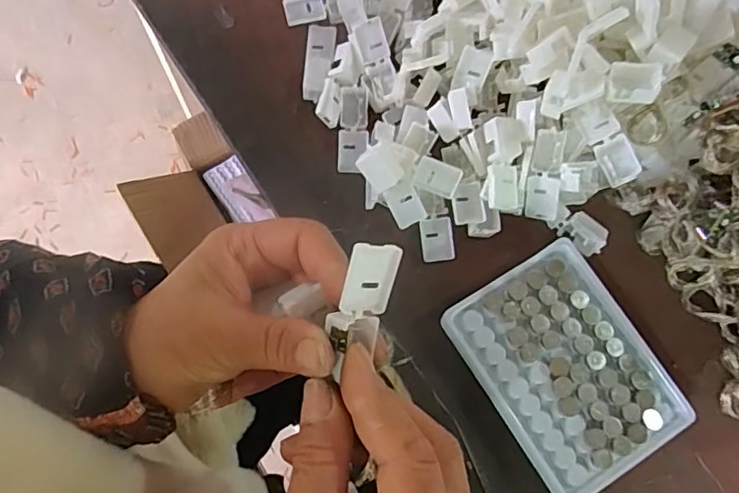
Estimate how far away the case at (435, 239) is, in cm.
35.2
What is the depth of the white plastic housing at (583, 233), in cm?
35.5
